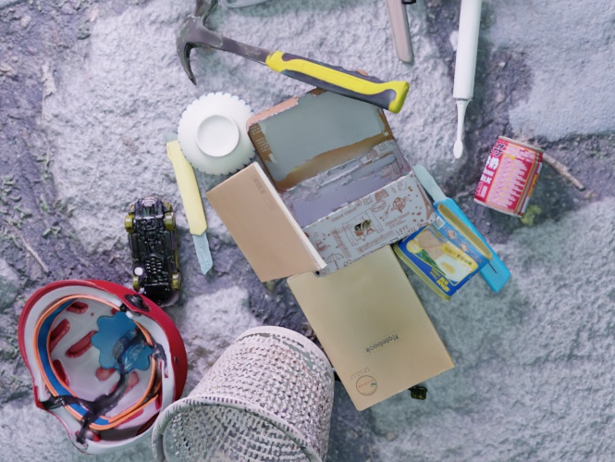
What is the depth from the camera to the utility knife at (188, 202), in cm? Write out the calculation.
Opposite edges: (171, 132), (210, 269)
Actual size across the view ≈ 20.1 cm
Apparent size = √((210 - 171)² + (269 - 132)²) = 142 px
Focal length ≈ 850 px
Depth = focal length · actual size / apparent size = 850 · 20.1 / 142 = 120.3 cm
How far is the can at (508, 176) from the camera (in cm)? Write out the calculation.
Opposite edges: (521, 142), (497, 211)
Actual size across the view ≈ 9.6 cm
Apparent size = √((521 - 497)² + (211 - 142)²) = 73 px
Depth = focal length · actual size / apparent size = 850 · 9.6 / 73 = 111.8 cm
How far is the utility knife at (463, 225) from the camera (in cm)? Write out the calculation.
Opposite edges: (417, 164), (504, 285)
Actual size across the view ≈ 20.2 cm
Apparent size = √((504 - 417)² + (285 - 164)²) = 149 px
Depth = focal length · actual size / apparent size = 850 · 20.2 / 149 = 115.2 cm
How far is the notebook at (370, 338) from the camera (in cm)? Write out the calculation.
Opposite edges: (342, 268), (408, 389)
Actual size across the view ≈ 18.6 cm
Apparent size = √((408 - 342)² + (389 - 268)²) = 138 px
Depth = focal length · actual size / apparent size = 850 · 18.6 / 138 = 114.6 cm
